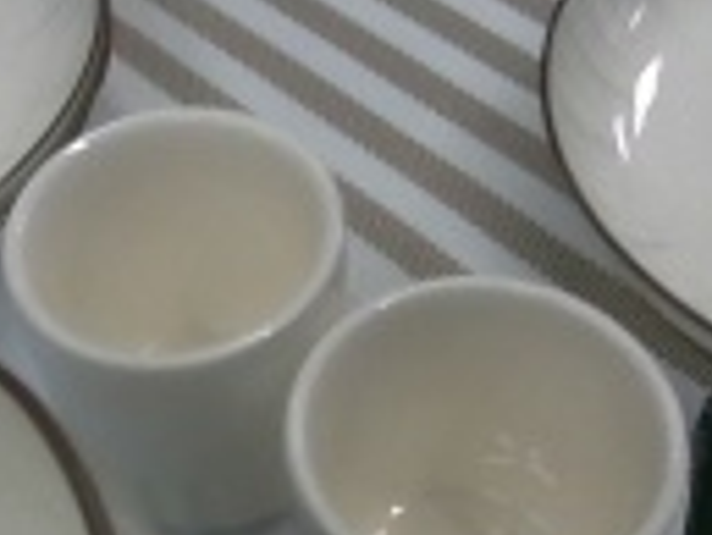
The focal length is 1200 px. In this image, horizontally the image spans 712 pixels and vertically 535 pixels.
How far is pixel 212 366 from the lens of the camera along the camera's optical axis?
205 mm

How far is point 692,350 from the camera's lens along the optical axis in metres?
0.288

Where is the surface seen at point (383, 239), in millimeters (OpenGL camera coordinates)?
(6, 6, -310)

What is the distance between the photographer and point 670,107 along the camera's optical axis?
32.7cm

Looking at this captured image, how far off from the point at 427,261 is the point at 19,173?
4.03 inches

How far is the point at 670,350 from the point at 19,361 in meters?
0.153

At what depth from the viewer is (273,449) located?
0.760ft

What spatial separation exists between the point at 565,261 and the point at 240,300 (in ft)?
0.280

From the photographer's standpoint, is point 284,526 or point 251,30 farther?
point 251,30

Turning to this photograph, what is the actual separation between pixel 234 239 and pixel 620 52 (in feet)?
0.422

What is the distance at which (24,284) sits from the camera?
0.215m

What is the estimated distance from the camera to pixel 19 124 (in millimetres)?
317

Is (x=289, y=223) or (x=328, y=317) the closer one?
(x=328, y=317)

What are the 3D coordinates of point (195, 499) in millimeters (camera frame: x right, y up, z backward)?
(-33, -48, -241)

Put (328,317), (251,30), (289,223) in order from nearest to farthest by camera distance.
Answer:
(328,317), (289,223), (251,30)

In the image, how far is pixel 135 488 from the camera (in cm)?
24.4

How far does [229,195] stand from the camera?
0.808 feet

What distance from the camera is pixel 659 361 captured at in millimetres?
286

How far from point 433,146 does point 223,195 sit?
98 millimetres

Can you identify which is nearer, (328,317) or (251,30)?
(328,317)

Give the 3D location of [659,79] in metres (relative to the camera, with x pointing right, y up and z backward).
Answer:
(0.077, 0.047, -0.331)

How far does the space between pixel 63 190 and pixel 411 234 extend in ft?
0.344

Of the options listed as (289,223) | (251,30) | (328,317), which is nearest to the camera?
(328,317)
